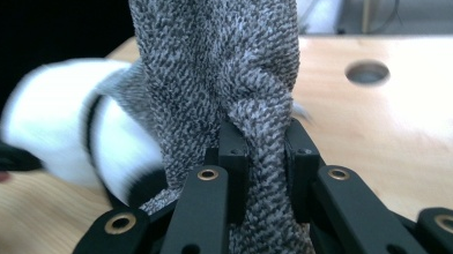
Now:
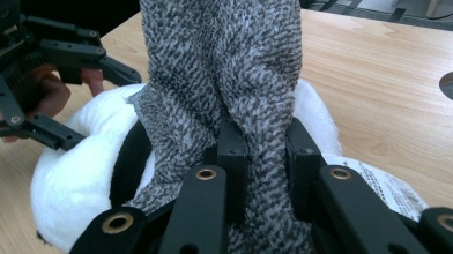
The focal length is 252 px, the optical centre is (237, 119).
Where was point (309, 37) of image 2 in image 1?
hidden
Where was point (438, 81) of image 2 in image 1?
[347, 71]
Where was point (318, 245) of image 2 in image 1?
on the gripper
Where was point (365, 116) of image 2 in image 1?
[298, 105]
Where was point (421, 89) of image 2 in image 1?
[335, 79]
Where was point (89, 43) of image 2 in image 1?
moved
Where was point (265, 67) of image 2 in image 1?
moved
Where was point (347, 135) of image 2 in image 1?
hidden
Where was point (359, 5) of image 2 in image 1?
[307, 30]
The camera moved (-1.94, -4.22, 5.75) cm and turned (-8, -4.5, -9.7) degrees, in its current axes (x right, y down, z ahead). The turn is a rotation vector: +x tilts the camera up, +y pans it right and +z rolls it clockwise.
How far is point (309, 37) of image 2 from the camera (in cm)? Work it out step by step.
Match in image 1: hidden, so can't triangulate
Depth ≈ 34.1 cm
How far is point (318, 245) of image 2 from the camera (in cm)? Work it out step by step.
Match in image 1: it moves with the camera, so can't triangulate
Depth ≈ 7.1 cm
